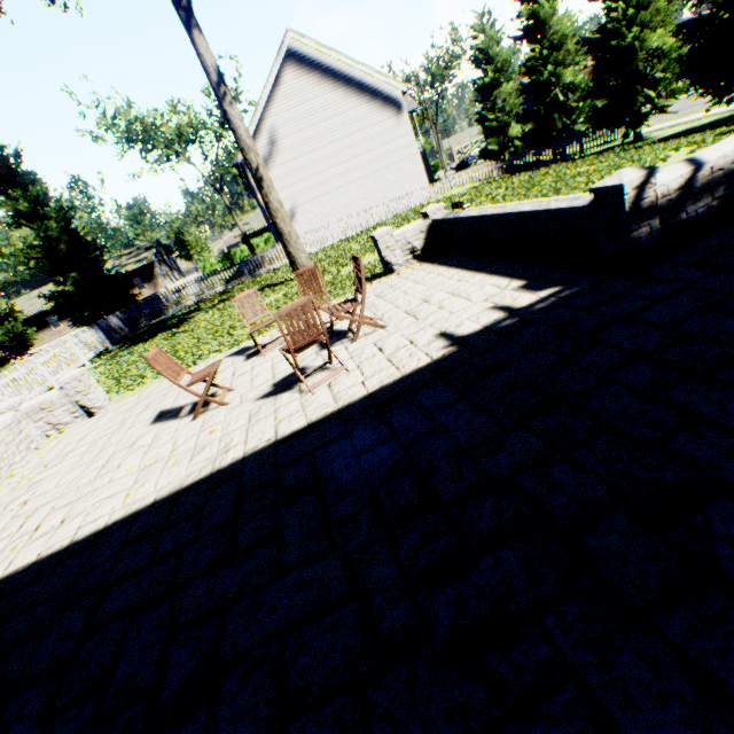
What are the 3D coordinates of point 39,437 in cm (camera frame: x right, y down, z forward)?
(-693, 149, 777)

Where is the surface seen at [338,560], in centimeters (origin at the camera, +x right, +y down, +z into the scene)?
(-18, 123, 233)

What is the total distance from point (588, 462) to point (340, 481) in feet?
5.82

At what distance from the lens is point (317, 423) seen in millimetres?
3936

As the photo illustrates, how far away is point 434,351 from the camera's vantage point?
433cm

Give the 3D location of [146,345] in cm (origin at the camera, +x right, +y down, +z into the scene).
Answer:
(-856, -82, 1423)

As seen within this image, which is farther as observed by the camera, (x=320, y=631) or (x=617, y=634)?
(x=320, y=631)

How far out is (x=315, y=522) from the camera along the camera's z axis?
8.83 ft

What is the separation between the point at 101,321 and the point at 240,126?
42.7 feet

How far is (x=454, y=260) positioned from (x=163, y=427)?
6.11 m

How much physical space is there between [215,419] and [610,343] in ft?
15.7

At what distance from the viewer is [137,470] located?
4.69 metres

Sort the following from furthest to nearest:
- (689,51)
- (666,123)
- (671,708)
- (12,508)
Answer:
(666,123) → (689,51) → (12,508) → (671,708)

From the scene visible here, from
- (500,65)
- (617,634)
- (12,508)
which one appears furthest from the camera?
(500,65)

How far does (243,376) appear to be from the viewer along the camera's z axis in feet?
20.7

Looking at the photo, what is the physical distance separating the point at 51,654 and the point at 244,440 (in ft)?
7.17

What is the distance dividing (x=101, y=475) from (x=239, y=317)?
7.53 meters

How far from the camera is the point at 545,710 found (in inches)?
54.7

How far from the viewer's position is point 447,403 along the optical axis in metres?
3.33

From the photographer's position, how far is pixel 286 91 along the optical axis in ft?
66.2

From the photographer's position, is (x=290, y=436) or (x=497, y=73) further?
(x=497, y=73)

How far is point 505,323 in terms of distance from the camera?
423 centimetres

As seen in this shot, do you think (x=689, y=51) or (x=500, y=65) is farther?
(x=500, y=65)
